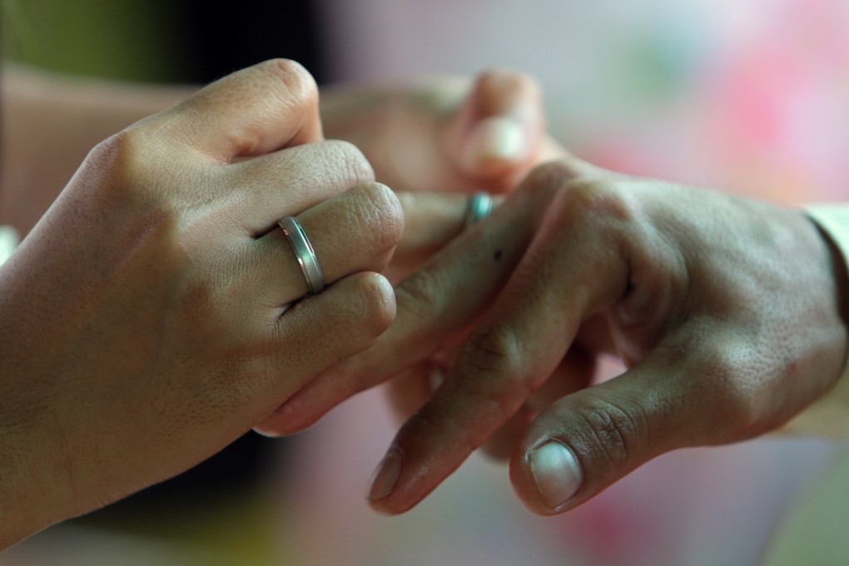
Report the point-to-point distance between point (19, 430) and the ring on finger at (303, 254). Approx. 7.2 cm.
Report the point-to-point distance between point (220, 319) and point (227, 371). Approx. 1.3 cm.
Along the viewing direction, how far away is the ring on finger at (303, 254)? Approx. 27.4 cm.
